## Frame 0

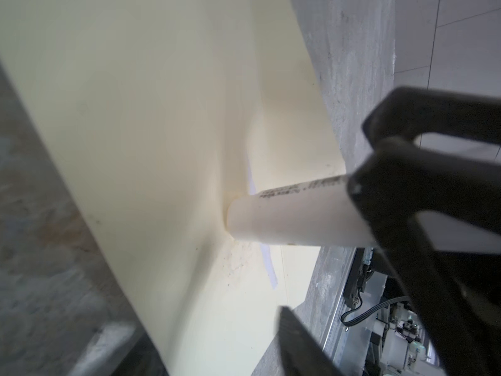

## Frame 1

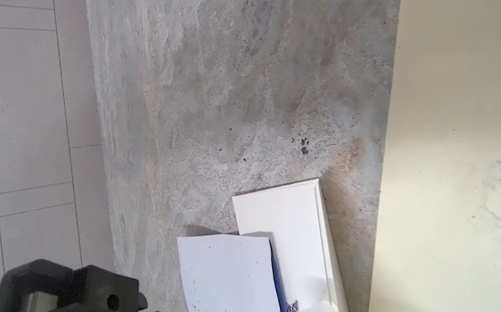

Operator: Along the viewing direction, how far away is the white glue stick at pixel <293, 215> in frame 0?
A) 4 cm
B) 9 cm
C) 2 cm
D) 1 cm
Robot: B
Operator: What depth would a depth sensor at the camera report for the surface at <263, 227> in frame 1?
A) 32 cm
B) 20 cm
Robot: A
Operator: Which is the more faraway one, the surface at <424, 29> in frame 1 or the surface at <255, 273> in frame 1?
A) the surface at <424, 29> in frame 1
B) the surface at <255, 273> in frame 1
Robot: B
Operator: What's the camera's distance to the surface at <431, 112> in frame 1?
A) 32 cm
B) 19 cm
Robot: B
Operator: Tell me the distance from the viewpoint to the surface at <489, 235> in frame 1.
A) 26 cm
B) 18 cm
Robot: B
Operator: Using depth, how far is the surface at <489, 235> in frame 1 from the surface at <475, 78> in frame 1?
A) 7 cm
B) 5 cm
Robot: A
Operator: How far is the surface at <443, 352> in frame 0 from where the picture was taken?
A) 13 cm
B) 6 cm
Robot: B
